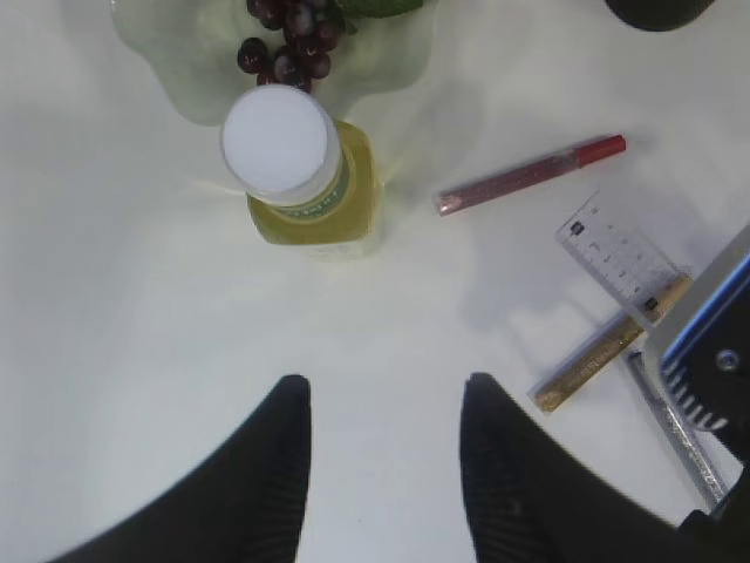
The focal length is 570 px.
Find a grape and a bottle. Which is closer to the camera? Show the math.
Grape: at (253, 52), depth ≈ 37.9 cm
Bottle: at (302, 167), depth ≈ 19.8 cm
Depths: 19.8 < 37.9
Answer: bottle
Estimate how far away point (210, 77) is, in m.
0.389
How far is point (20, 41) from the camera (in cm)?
41.9
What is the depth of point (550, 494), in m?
0.076
